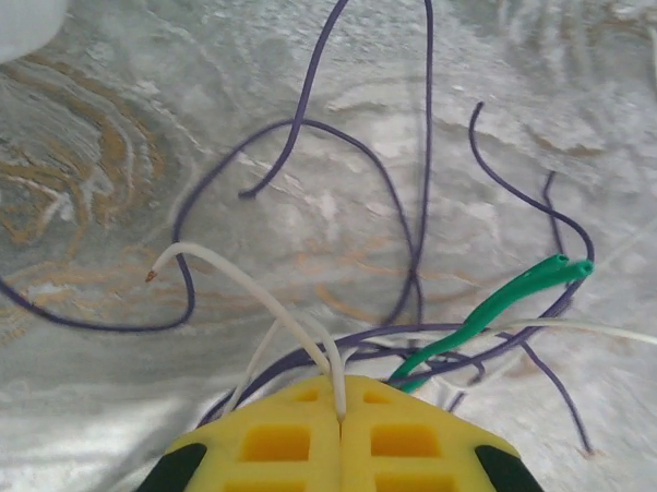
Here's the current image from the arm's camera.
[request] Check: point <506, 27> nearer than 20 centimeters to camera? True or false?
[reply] True
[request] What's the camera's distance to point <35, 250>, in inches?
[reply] 4.6 inches
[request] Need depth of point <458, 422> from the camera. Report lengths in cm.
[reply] 7.0 centimeters
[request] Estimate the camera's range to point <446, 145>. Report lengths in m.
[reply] 0.155 meters
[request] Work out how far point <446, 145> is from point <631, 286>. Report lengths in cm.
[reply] 10.4 centimeters
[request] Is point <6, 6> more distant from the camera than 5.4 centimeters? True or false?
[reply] True
